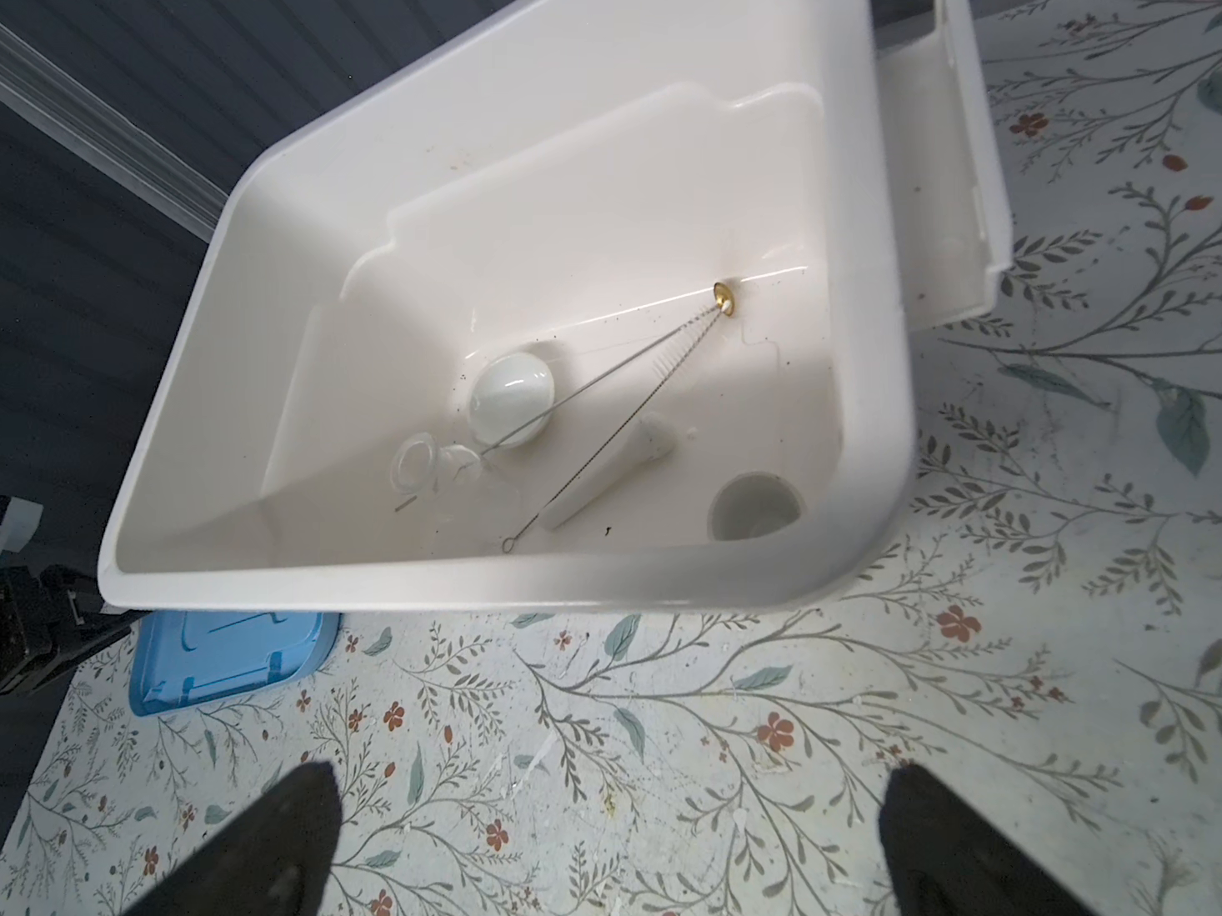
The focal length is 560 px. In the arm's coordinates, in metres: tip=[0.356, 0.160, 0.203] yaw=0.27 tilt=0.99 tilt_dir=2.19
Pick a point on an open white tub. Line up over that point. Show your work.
Open white tub: at (498, 585)
Going straight down, the gripper lands at: (798, 769)
Gap right in the image ≈ -0.037 m
Gap up in the image ≈ 0.042 m
Image right, in the arm's axes = (cos(yaw), sin(yaw)) = (cos(0.27), sin(0.27)) = (0.964, 0.267)
Image up, in the arm's axes = (-sin(yaw), cos(yaw)) = (-0.267, 0.964)
Move = gap right × image right + gap up × image up = -0.037 × (0.964, 0.267) + 0.042 × (-0.267, 0.964) = (-0.047, 0.031) m
New position = tip + move = (0.356, 0.160) + (-0.047, 0.031) = (0.309, 0.191) m
Length of the move = √((-0.047)² + 0.031²) = 0.056 m
Already lined up (within 0.02 m)? 0.056 ≥ 0.02, so no
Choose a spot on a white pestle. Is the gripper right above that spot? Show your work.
White pestle: at (606, 478)
Going straight down, the gripper lands at: (798, 769)
Gap right in the image ≈ -0.090 m
Gap up in the image ≈ 0.148 m
Image right, in the arm's axes = (cos(yaw), sin(yaw)) = (cos(0.27), sin(0.27)) = (0.964, 0.267)
Image up, in the arm's axes = (-sin(yaw), cos(yaw)) = (-0.267, 0.964)
Move = gap right × image right + gap up × image up = -0.090 × (0.964, 0.267) + 0.148 × (-0.267, 0.964) = (-0.126, 0.119) m
New position = tip + move = (0.356, 0.160) + (-0.126, 0.119) = (0.230, 0.279) m
Length of the move = √((-0.126)² + 0.119²) = 0.173 m
Lined up (within 0.02 m)? 0.173 ≥ 0.02, so no
